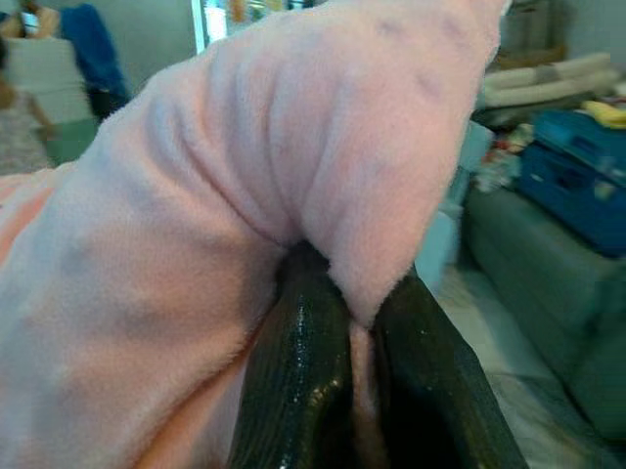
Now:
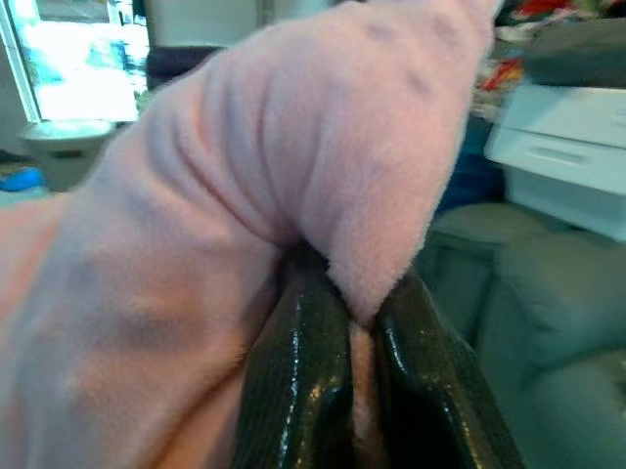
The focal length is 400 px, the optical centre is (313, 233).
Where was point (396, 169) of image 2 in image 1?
moved
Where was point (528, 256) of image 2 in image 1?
out of view
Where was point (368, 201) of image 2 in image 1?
moved
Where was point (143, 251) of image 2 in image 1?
moved
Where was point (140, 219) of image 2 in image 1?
moved
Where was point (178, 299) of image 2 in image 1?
moved
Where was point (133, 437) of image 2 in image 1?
moved
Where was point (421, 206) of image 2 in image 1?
moved
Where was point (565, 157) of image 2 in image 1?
out of view
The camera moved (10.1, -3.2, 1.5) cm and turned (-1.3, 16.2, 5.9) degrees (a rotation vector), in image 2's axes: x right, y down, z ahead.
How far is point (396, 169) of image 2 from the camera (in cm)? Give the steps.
Same point in image 1: it moved, so can't triangulate
Depth: about 7.3 cm
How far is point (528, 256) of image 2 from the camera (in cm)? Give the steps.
Same point in image 1: out of view, so can't triangulate
Depth: about 85.7 cm
